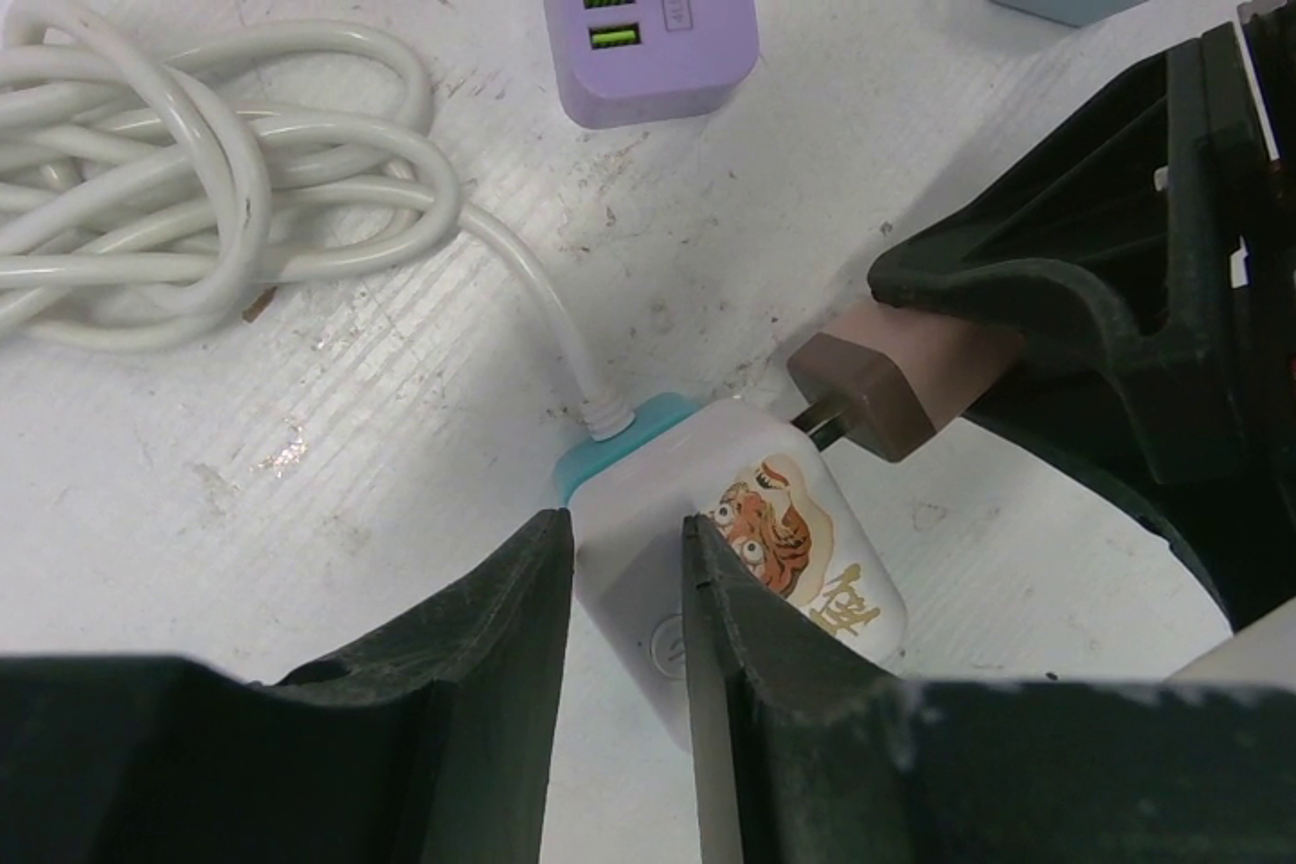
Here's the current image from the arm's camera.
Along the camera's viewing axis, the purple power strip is 191 millimetres out.
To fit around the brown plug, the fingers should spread 47 millimetres.
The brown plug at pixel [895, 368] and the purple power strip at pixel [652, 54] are 97 millimetres apart.
